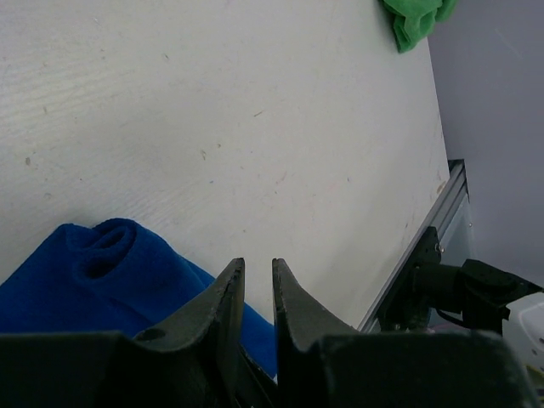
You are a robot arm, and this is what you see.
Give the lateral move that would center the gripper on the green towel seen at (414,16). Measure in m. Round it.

Right 0.17 metres

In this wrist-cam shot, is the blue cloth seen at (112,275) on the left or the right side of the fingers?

Left

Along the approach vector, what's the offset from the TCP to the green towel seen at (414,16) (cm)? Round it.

34 centimetres

